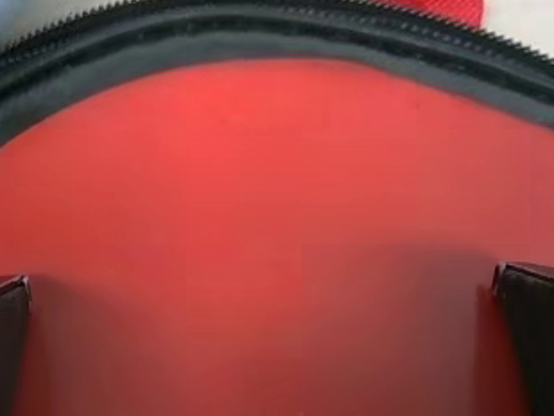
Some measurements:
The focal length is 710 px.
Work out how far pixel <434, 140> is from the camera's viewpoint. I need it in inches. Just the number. 5
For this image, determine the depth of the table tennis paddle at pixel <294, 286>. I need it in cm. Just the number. 10
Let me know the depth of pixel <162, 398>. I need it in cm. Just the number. 9
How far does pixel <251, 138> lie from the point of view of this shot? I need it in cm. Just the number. 11
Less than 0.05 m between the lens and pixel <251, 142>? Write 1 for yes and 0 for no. 0
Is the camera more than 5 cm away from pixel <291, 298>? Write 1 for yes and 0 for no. 1
